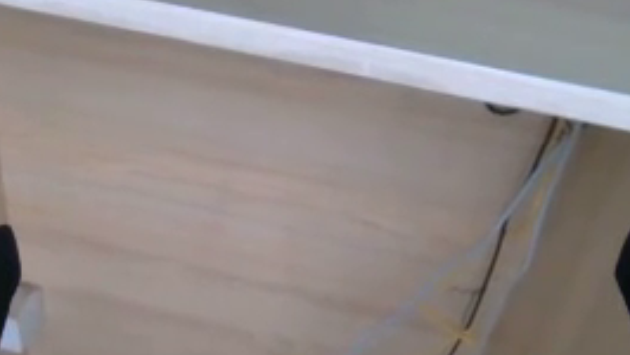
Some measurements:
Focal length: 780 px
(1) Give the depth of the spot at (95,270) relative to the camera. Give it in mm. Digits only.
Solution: 1120
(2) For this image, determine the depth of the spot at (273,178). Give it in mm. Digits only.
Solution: 984
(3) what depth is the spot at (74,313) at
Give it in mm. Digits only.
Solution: 1179
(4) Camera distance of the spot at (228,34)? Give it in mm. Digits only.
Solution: 372
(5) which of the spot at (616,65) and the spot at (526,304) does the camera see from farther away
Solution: spot at (526,304)
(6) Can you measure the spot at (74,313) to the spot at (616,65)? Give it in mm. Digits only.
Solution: 979
